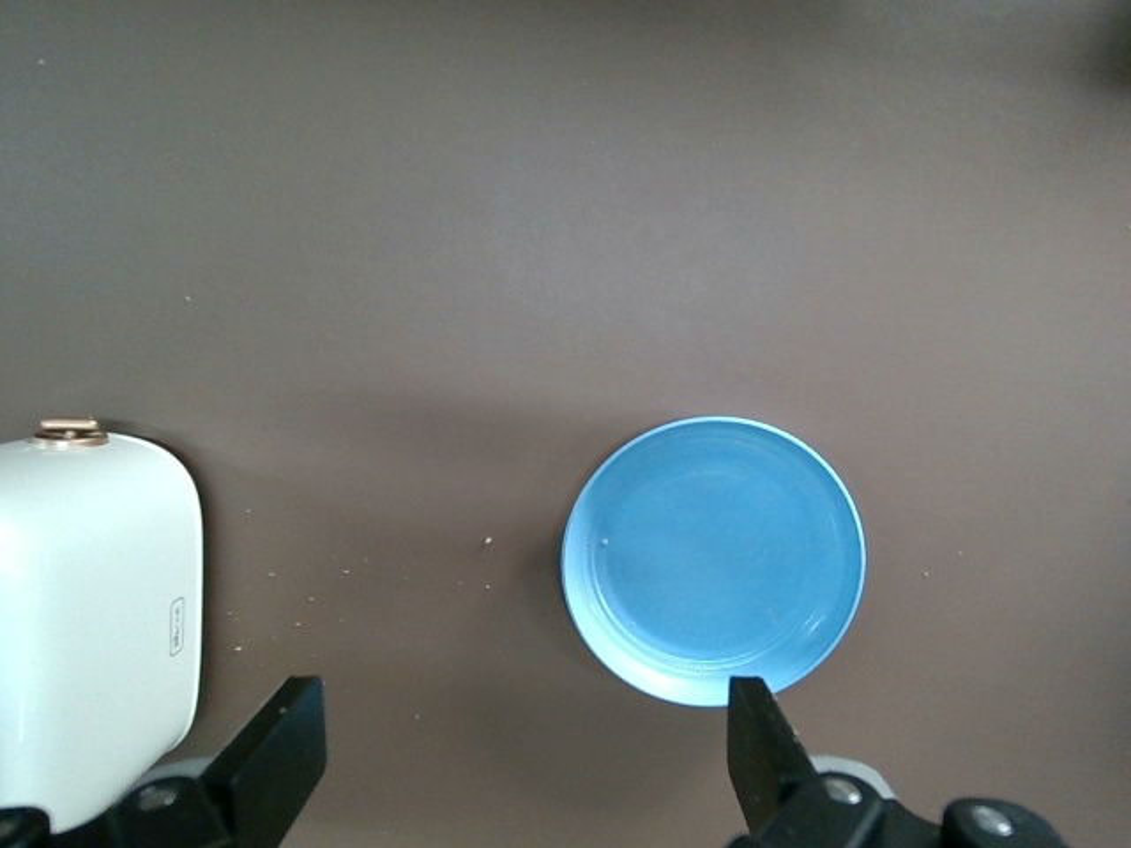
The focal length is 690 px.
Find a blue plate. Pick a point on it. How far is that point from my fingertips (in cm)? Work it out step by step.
Where the fingertips would meet: at (528, 690), depth ≈ 16.4 cm
Blue plate: at (713, 552), depth ≈ 46.7 cm
Ahead = object depth - fingertip depth = 46.7 - 16.4 = 30.3 cm
Right of the fingertips ≈ 10.7 cm
Down from the fingertips ≈ 2.0 cm
Total distance = sqrt(ahead^2 + right^2 + down^2) = sqrt(30.3^2 + 10.7^2 + 2.0^2) = 32.2 cm
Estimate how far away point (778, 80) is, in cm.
43.0
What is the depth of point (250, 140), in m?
0.44
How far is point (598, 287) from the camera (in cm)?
45.0
